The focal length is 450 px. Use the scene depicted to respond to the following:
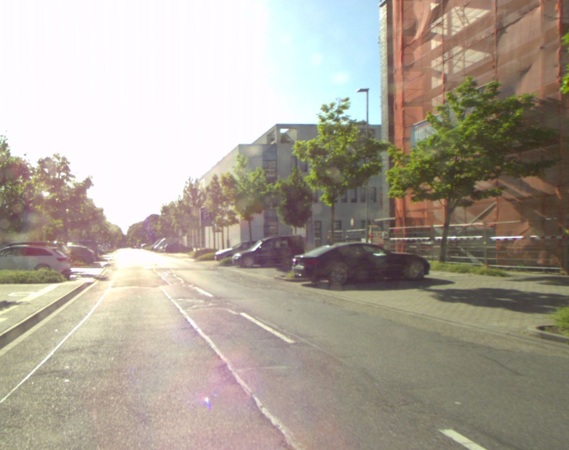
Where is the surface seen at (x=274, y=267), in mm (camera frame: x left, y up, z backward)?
(939, -2505, -26797)

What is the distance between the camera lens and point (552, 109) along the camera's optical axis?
71.4ft

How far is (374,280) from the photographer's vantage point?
16498 millimetres

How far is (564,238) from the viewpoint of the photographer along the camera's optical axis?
766 inches

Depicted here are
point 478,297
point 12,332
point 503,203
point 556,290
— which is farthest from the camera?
point 503,203

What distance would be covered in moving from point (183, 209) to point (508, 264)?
34.6 meters

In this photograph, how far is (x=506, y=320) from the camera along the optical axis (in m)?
10.4

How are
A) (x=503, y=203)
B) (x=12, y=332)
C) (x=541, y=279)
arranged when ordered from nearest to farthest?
1. (x=12, y=332)
2. (x=541, y=279)
3. (x=503, y=203)

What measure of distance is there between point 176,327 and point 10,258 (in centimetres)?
1203

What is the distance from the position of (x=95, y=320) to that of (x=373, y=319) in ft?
19.3

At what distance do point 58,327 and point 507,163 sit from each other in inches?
674

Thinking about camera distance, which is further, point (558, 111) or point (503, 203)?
point (503, 203)

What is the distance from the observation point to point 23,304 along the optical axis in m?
9.88

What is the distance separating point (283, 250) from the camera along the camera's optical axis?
89.8 feet

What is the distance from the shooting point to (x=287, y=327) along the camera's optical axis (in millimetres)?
8697

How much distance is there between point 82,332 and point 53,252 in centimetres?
1111

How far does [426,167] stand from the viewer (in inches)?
783

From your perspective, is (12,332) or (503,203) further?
(503,203)

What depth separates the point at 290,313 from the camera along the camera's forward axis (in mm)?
10570

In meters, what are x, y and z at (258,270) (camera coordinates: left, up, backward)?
(1.73, -2.50, -24.85)

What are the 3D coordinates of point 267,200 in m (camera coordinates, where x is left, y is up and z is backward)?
(1.40, 1.47, -27.93)

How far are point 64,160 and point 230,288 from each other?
1668 centimetres

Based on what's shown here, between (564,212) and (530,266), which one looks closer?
(564,212)
